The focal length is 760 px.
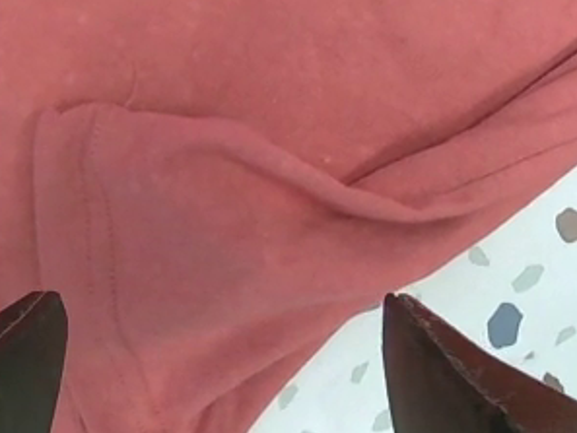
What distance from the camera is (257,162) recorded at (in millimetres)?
221

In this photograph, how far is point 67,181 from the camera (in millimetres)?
212

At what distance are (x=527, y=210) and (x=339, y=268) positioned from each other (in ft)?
0.207

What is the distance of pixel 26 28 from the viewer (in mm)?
200

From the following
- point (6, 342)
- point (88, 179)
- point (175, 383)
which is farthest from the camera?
point (175, 383)

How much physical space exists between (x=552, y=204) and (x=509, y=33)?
5.7cm

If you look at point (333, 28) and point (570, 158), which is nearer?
point (333, 28)

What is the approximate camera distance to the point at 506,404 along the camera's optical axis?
9.1 cm

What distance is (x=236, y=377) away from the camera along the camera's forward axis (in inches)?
9.39

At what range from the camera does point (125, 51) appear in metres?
0.206

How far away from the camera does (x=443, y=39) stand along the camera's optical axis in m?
0.222

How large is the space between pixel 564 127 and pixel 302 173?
0.274 feet

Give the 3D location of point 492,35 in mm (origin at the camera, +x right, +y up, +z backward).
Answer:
(60, 54, -224)

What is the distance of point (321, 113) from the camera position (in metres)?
0.221

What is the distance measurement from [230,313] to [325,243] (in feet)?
0.118

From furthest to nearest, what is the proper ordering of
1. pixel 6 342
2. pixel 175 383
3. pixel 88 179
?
pixel 175 383
pixel 88 179
pixel 6 342

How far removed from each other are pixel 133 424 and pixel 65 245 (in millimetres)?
61

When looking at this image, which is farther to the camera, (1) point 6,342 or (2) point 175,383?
(2) point 175,383

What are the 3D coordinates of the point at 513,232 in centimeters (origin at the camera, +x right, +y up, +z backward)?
(7.1, -0.5, -24.3)

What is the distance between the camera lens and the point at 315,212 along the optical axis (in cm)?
22.9

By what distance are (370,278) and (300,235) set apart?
27 millimetres

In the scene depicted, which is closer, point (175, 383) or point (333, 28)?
point (333, 28)

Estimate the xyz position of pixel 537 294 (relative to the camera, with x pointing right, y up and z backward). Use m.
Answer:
(0.081, -0.025, -0.251)
